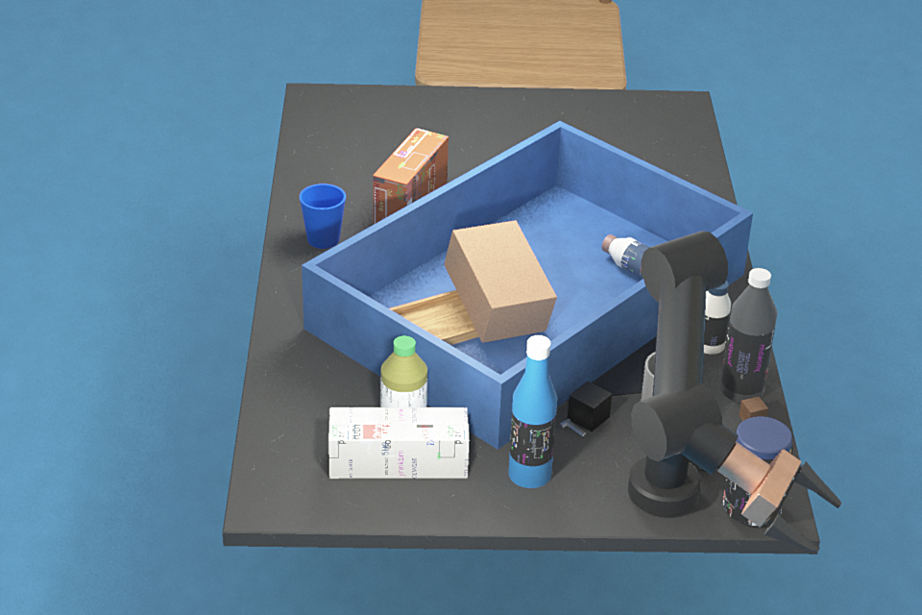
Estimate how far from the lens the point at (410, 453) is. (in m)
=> ~2.40 metres
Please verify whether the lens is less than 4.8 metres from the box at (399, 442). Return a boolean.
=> true
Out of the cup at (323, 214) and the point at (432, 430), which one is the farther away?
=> the cup at (323, 214)
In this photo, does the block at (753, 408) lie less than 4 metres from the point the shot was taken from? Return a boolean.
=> true
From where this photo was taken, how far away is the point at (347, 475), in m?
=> ~2.42 metres
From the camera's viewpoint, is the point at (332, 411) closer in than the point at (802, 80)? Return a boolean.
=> true
